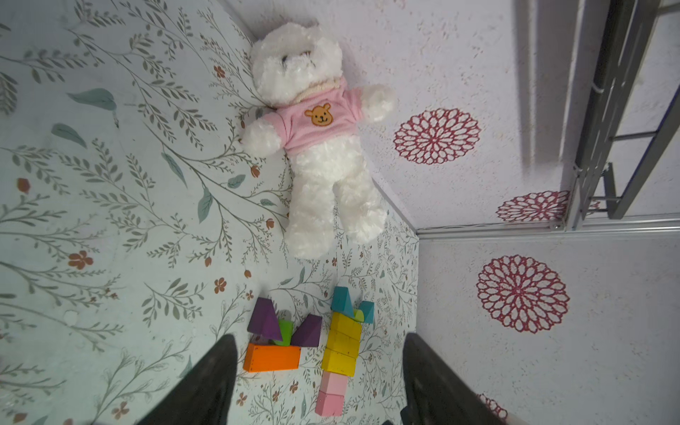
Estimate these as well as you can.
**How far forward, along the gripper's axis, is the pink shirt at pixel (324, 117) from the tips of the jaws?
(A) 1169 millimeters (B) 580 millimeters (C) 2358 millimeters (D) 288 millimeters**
D

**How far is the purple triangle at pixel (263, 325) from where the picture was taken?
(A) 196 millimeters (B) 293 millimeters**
B

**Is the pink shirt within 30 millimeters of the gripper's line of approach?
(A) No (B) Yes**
A

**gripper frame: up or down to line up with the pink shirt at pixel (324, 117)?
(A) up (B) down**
A

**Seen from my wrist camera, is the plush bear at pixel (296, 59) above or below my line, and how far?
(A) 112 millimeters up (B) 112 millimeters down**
A

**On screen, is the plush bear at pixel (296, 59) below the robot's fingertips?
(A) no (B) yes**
A

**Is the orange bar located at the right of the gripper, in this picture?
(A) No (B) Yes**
A

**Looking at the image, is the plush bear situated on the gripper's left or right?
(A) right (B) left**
B

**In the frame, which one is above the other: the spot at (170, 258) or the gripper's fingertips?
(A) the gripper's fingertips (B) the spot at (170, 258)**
B

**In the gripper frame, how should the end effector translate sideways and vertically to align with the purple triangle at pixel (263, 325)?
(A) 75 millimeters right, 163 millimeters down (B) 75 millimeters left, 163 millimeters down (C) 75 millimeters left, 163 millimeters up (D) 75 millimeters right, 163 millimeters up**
B

